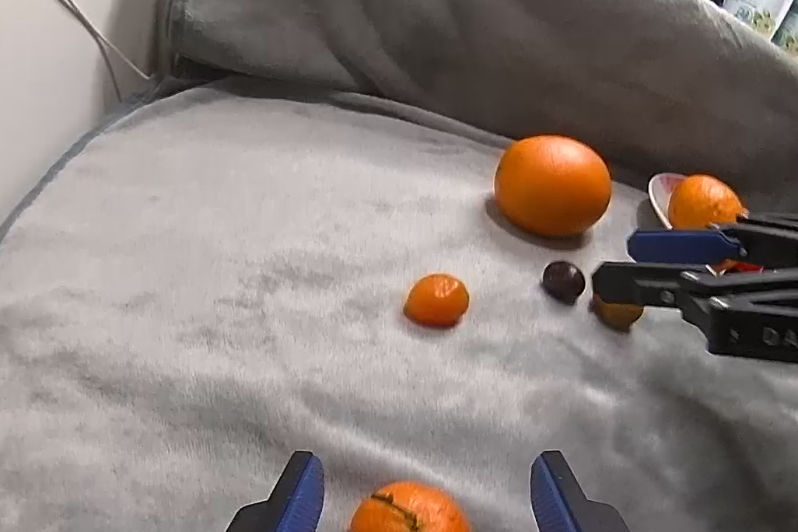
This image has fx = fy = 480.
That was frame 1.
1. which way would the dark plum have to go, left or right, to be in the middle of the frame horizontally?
left
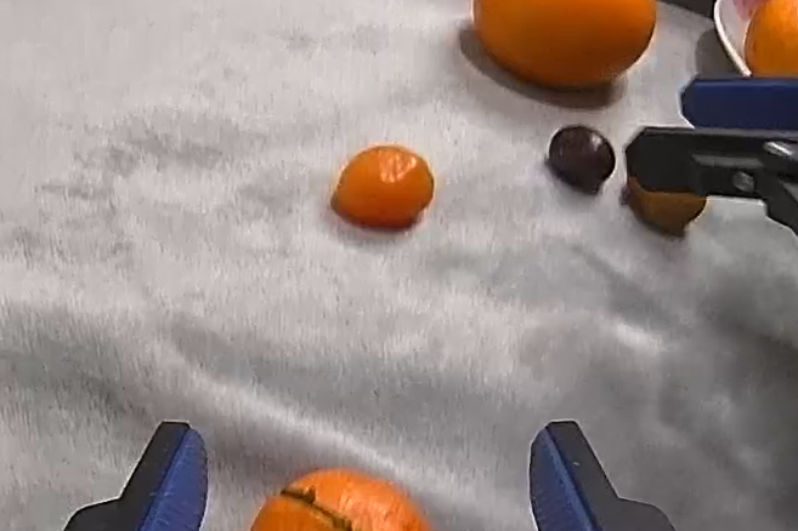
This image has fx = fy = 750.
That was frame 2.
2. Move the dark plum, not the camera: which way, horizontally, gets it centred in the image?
left
